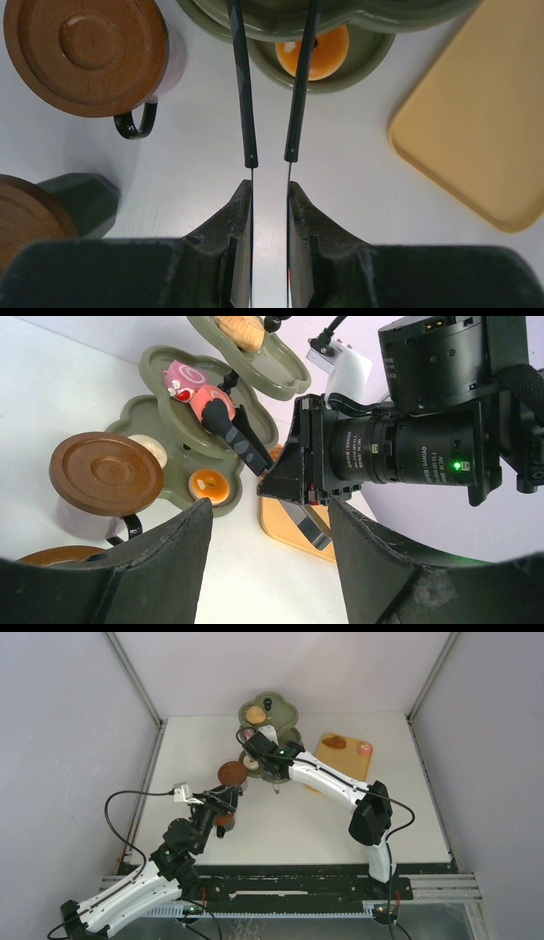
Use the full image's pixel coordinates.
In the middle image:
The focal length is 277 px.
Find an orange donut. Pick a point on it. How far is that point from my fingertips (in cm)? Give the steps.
Where the fingertips would meet: pixel (270, 503), depth ~ 14.9 cm
Orange donut: pixel (209, 485), depth ~ 46.5 cm
Ahead = object depth - fingertip depth = 46.5 - 14.9 = 31.6 cm
Right of the fingertips ~ -10.6 cm
Down from the fingertips ~ 0.6 cm
Distance = sqrt(ahead**2 + right**2 + down**2) = sqrt(31.6**2 + (-10.6)**2 + 0.6**2) = 33.3 cm
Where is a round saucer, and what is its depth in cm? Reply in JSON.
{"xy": [106, 473], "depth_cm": 29.4}
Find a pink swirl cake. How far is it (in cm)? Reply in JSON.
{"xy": [202, 396], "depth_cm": 35.4}
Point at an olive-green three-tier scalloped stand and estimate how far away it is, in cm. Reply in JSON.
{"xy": [154, 361], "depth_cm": 39.0}
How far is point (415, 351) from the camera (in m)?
0.158
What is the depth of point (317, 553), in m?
0.563
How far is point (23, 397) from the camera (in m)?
0.397
